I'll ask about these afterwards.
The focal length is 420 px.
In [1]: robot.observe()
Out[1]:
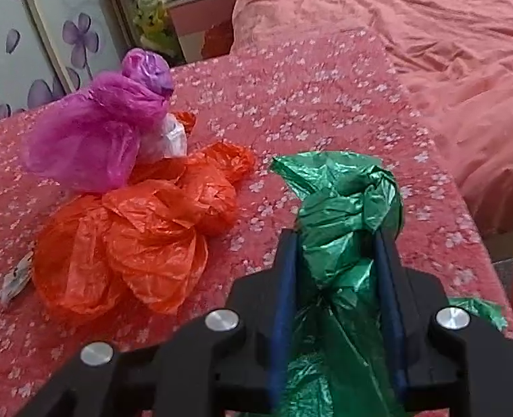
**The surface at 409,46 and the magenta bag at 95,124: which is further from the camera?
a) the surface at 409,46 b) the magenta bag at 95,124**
a) the surface at 409,46

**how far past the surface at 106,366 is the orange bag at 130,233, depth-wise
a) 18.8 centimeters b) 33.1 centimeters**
a) 18.8 centimeters

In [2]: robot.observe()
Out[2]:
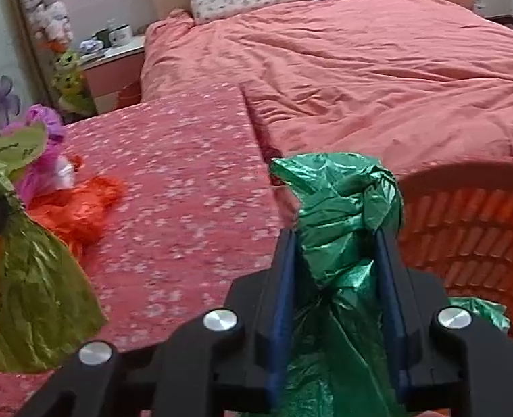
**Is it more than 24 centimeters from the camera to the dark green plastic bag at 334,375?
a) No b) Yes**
a) No

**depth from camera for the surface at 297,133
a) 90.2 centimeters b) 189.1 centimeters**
a) 90.2 centimeters

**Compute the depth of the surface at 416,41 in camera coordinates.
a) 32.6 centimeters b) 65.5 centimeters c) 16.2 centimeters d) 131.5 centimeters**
d) 131.5 centimeters

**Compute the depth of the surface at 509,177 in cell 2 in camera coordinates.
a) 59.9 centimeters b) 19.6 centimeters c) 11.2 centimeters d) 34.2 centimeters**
d) 34.2 centimeters

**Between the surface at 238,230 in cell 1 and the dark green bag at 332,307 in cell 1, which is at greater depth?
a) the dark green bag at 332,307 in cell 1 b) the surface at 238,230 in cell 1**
b) the surface at 238,230 in cell 1

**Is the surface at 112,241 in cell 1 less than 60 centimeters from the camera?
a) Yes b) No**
a) Yes

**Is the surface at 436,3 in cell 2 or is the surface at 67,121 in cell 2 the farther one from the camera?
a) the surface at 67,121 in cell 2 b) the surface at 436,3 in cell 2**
a) the surface at 67,121 in cell 2

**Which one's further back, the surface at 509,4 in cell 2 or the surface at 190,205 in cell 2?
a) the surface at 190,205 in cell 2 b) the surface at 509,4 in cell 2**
b) the surface at 509,4 in cell 2

